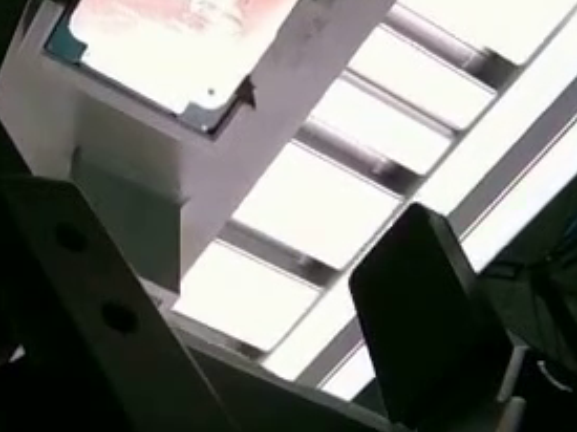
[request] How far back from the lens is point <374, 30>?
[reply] 8.5 in.
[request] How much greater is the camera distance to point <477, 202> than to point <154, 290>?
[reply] 2.1 in.
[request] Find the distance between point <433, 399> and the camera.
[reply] 5.2 in.
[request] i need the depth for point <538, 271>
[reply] 48.7 in.
